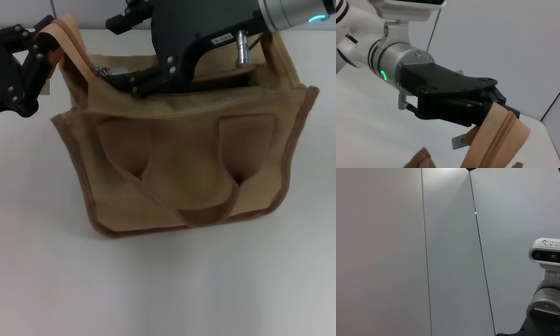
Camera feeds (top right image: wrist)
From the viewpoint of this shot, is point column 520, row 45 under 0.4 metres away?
No.
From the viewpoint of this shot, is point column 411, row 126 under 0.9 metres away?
Yes.
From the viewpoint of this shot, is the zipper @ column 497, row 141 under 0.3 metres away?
Yes.
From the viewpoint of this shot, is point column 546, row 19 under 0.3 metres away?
No.
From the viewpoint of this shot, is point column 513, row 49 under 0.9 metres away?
Yes.
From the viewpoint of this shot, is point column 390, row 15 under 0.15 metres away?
No.
